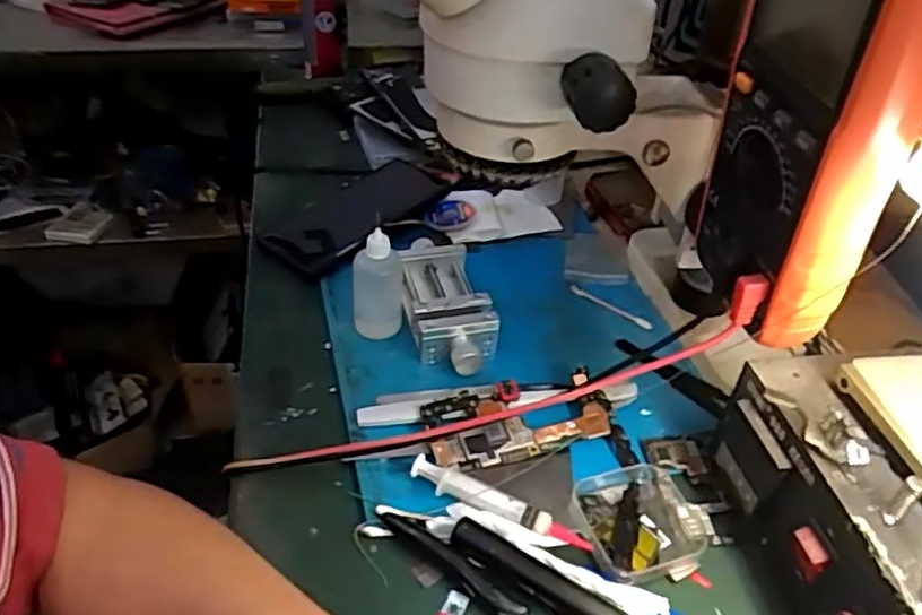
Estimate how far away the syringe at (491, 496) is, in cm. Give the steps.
Endpoints: (411, 466), (592, 550)
Real size ≈ 11.3 cm
Size in pixels = √((592 − 411)² + (550 − 466)²) = 200 px
Focal length ≈ 730 px
Depth = focal length × real size ÷ size in pixels = 730 × 11.3 ÷ 200 = 41.2 cm
